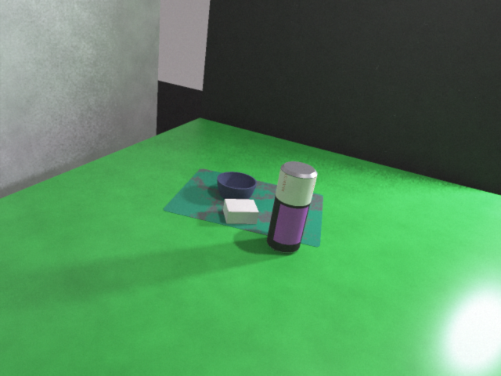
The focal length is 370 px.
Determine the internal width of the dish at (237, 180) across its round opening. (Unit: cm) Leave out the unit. 7
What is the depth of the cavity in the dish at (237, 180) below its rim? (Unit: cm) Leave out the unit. 3
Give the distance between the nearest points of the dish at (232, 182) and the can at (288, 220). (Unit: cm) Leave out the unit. 11
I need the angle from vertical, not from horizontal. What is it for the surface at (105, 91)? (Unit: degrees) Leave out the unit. 0
